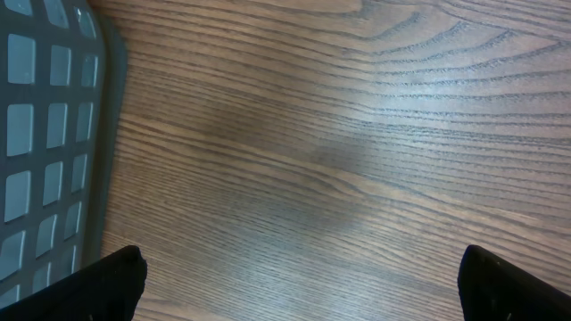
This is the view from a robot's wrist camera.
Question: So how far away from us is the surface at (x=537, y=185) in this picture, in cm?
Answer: It's about 20.8 centimeters away.

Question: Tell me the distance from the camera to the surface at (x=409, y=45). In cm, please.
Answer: Depth: 20.3 centimeters.

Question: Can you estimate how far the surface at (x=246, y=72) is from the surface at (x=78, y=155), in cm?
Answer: It's about 13.0 centimeters.

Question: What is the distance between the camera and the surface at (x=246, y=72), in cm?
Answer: Approximately 22.2 centimeters.

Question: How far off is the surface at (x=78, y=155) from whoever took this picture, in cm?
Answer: It's about 19.4 centimeters away.

